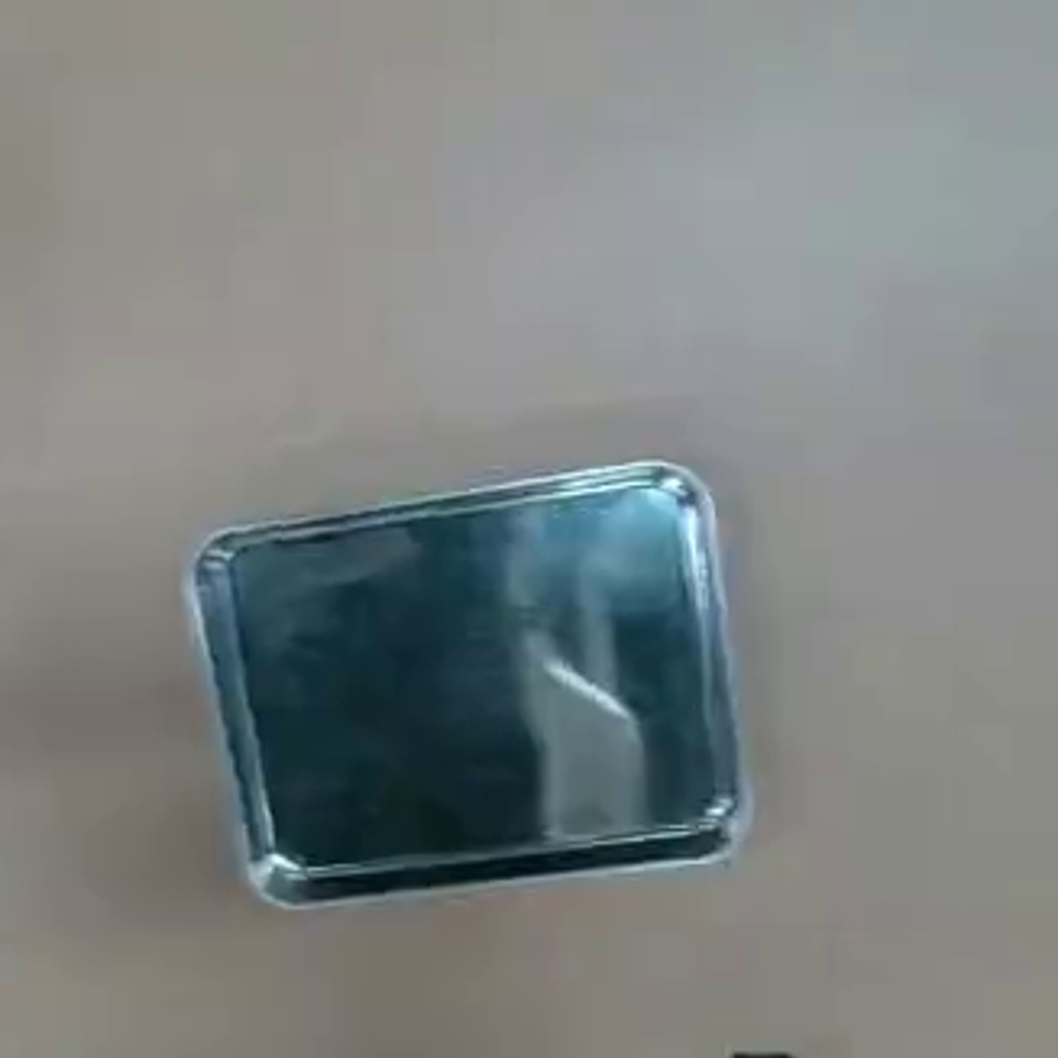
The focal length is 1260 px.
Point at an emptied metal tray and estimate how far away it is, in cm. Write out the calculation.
Pixel: (477, 684)
Endpoints: (220, 715), (725, 656)
Apparent size = √((725 − 220)² + (715 − 656)²) = 508 px
Actual size ≈ 26.1 cm
Distance from the camera = focal length × actual size ÷ apparent size = 1260 × 26.1 ÷ 508 = 64.7 cm
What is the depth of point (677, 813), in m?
0.641
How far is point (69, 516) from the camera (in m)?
0.660
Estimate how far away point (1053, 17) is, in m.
0.564
